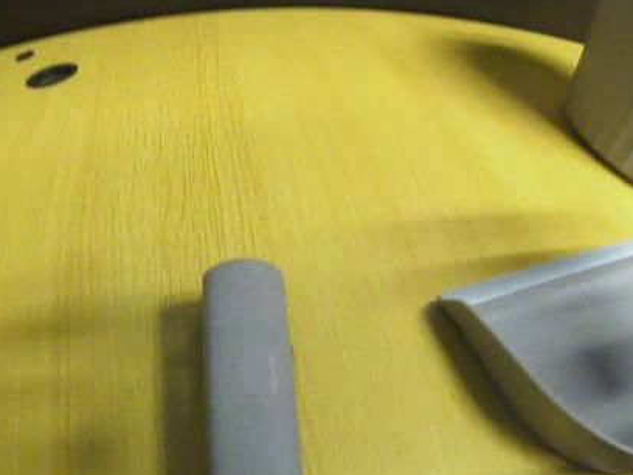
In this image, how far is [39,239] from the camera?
0.309 meters

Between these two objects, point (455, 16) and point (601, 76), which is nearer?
point (601, 76)

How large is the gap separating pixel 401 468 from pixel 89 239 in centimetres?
25.3

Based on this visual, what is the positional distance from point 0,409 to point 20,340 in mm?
50

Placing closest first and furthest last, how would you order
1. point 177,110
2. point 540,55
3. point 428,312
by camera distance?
point 428,312 → point 177,110 → point 540,55

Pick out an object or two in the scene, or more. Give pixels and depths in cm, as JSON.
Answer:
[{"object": "table", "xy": [58, 342], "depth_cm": 25.6}]

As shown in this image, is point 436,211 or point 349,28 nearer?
point 436,211

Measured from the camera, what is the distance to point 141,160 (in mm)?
368

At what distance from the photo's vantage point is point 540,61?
22.42 inches

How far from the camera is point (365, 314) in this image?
0.286m

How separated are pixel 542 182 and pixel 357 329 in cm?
23.4

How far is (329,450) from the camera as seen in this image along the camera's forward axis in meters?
0.228

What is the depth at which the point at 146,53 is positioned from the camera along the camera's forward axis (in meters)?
0.497

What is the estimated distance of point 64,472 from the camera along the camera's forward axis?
7.98 inches

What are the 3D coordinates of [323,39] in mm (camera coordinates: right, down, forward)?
(16, -261, 531)

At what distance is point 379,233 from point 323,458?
6.68 inches

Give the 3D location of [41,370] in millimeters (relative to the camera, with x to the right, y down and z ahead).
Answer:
(-158, 79, 242)

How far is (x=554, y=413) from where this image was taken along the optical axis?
219 millimetres
